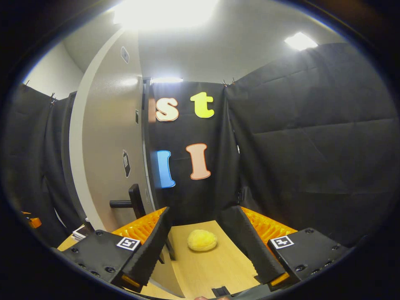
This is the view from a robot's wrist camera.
Which is nearer to us in this shot, the spot at 231,90 or the spot at 295,102?
the spot at 295,102
What is the distance between the camera and the spot at 269,208? (in centimeters)
roughly 73.1 cm
Is the spot at 304,220 set back farther from the camera than the spot at 248,153?
no
Not the pixel distance, the real one: how far is the spot at 295,102 from the spot at 248,153? (in centimeters)
roughly 55.1 cm
Depth check: which is nearer the camera, the spot at 222,243 or the spot at 229,125?
the spot at 222,243
How far off is the spot at 231,90 from the spot at 229,125? (in centimeters)
roughly 39.9 cm
